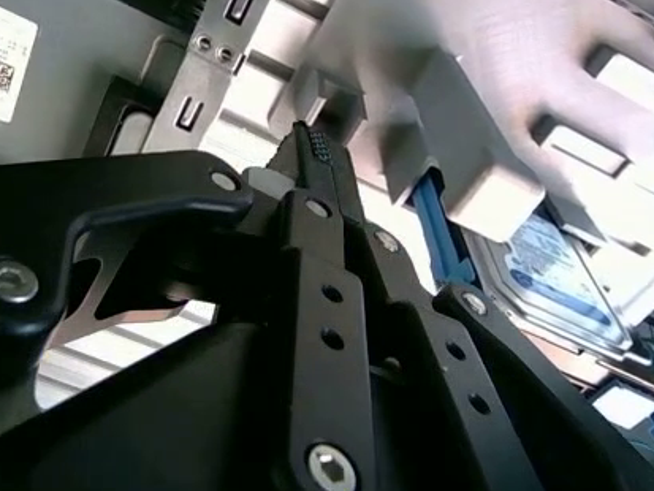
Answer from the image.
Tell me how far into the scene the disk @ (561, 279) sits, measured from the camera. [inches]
12.6 inches

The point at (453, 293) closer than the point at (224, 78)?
yes

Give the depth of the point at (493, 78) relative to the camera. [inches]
14.1 inches

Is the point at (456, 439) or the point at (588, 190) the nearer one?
the point at (456, 439)

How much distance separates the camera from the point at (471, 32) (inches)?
13.5 inches

